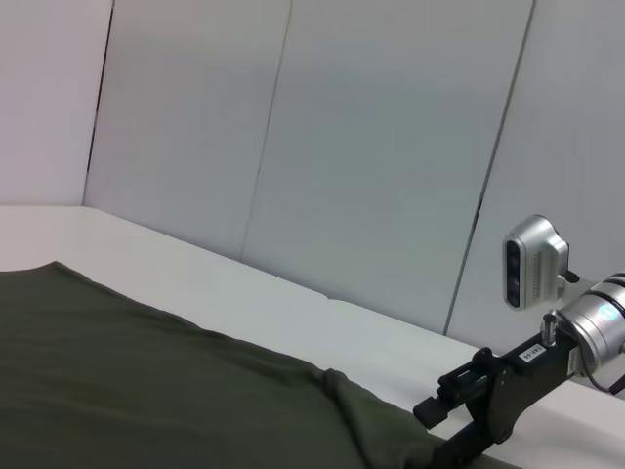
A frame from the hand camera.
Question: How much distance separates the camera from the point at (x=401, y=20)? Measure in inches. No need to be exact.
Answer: 36

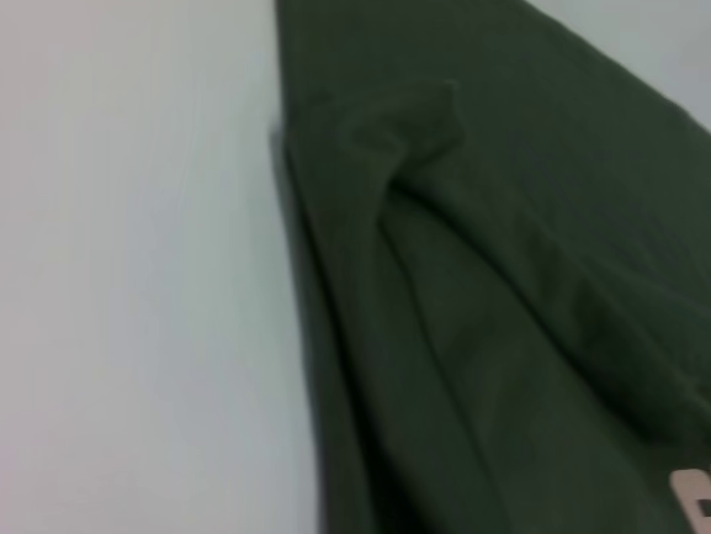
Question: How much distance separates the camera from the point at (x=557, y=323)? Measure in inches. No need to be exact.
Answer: 12

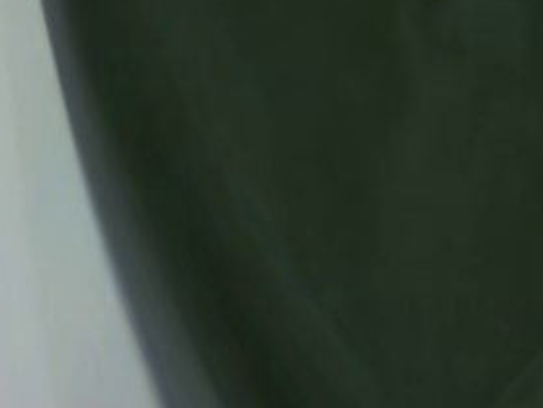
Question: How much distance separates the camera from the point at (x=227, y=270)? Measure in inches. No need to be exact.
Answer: 8

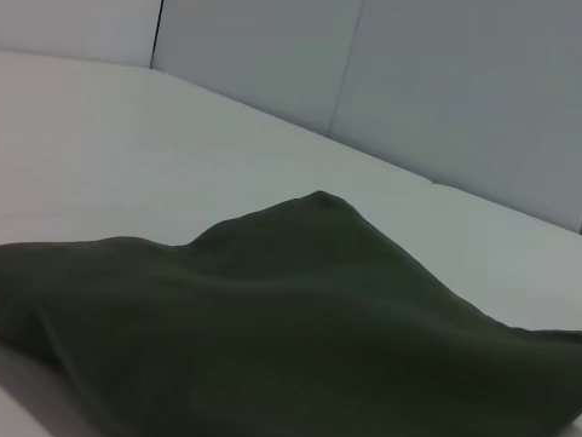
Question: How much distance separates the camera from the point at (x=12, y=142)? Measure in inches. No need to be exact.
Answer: 26

